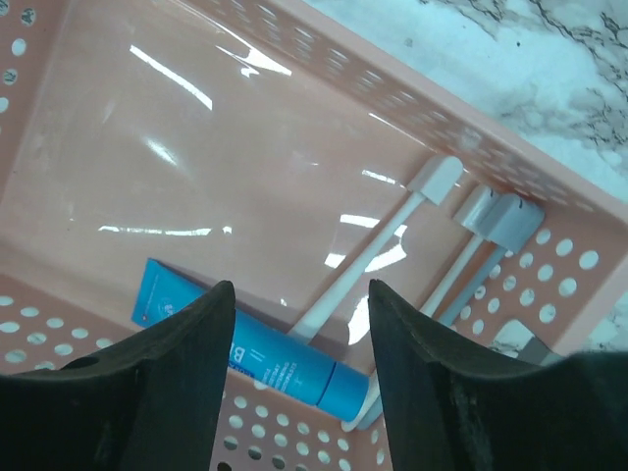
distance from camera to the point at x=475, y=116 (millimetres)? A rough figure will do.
140
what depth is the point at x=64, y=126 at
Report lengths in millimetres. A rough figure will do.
209
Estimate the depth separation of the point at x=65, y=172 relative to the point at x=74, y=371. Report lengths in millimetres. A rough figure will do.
152
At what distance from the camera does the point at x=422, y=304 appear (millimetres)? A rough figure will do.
245
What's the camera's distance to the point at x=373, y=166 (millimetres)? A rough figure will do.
219
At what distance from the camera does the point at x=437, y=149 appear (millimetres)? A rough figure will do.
217
